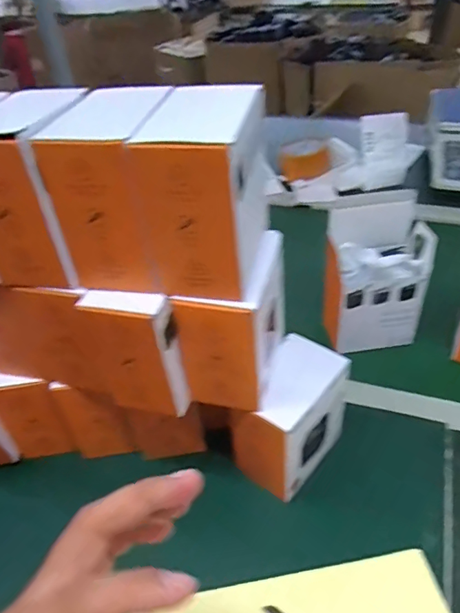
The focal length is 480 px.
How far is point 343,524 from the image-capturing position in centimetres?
43.6

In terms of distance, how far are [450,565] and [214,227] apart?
1.118 feet

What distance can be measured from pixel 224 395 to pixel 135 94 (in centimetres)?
23.5

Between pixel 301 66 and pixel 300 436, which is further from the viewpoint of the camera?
pixel 301 66

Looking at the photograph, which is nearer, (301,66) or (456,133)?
(456,133)

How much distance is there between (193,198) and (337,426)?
28.7 cm

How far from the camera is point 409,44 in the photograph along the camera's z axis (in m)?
1.841

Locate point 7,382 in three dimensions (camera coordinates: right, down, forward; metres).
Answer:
(-0.201, 0.069, 0.433)

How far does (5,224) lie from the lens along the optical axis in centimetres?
32.2

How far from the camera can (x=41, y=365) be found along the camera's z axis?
1.401ft

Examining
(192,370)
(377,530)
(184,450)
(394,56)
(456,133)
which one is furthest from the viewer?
(394,56)

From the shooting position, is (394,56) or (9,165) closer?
(9,165)

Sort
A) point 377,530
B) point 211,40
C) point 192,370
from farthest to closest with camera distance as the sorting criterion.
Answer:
point 211,40 → point 377,530 → point 192,370

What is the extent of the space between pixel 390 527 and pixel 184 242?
0.320 meters

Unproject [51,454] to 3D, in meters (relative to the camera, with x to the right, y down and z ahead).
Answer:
(-0.186, 0.154, 0.499)

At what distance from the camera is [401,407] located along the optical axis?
0.513 metres

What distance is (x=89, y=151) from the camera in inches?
10.93

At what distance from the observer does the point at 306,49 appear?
1891 millimetres

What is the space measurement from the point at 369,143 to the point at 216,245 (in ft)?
2.158

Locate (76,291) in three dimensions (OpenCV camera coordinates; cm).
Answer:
(-11.3, -1.1, 35.2)

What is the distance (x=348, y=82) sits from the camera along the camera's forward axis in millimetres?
1686

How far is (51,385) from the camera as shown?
42.8cm

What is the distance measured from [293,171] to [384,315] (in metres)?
0.444
